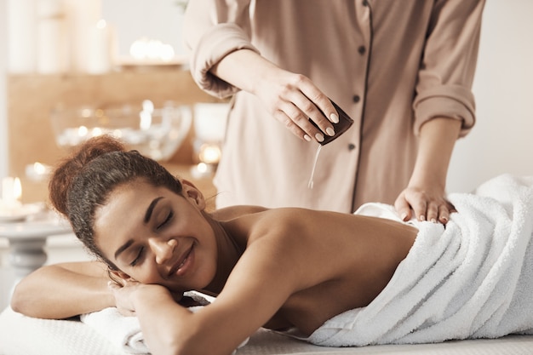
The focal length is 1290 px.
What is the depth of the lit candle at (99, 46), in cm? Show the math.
Edge pixels: (98, 20), (98, 73)
Physical size ≈ 15.5 cm
Size in the image = 73 − 20 = 53 px
Distance = focal length × physical size ÷ size in the image = 1290 × 15.5 ÷ 53 = 377.3 cm
